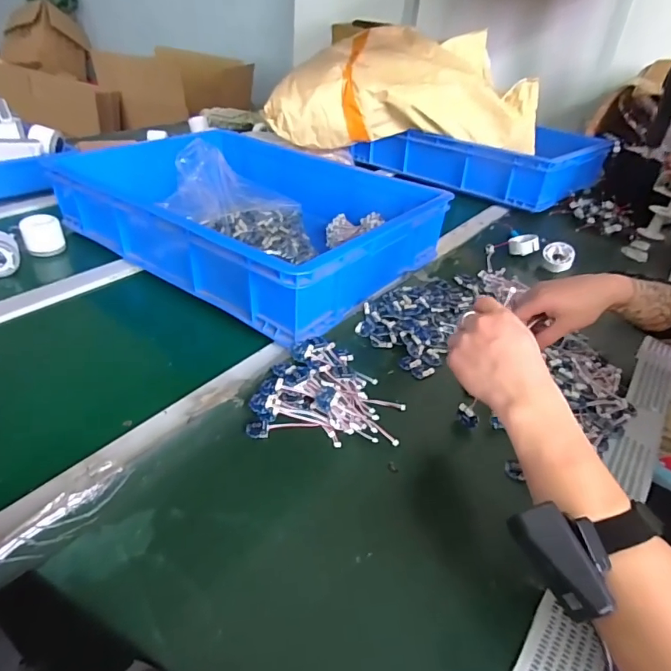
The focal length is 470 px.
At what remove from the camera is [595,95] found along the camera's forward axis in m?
1.444

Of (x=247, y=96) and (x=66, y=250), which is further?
(x=247, y=96)

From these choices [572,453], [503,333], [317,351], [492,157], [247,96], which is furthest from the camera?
[247,96]

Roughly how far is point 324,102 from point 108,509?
1.007 meters

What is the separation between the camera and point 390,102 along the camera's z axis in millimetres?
1096

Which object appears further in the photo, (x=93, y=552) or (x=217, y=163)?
(x=217, y=163)

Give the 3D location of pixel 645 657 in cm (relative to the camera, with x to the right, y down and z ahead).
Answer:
(19.5, 20.3, 29.4)

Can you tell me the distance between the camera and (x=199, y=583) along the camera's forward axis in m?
0.372

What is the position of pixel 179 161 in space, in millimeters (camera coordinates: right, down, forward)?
(-275, -307, 823)

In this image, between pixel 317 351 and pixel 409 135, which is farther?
pixel 409 135

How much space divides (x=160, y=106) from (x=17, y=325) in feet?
5.802

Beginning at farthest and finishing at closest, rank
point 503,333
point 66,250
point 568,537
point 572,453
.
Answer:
point 66,250 → point 503,333 → point 572,453 → point 568,537

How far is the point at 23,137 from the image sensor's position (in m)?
0.938

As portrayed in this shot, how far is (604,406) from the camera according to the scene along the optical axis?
1.861 ft

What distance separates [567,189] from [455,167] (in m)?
0.275

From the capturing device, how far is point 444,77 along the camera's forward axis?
1092mm

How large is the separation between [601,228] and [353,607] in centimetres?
104.5

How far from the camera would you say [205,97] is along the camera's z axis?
2073mm

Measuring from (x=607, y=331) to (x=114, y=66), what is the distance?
7.529ft

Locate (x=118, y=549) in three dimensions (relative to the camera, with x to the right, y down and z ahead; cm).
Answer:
(-17.8, 17.6, 38.3)

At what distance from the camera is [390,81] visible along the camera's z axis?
1.103m

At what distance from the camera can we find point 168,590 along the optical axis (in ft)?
1.189

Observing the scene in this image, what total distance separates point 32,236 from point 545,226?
104.5 centimetres
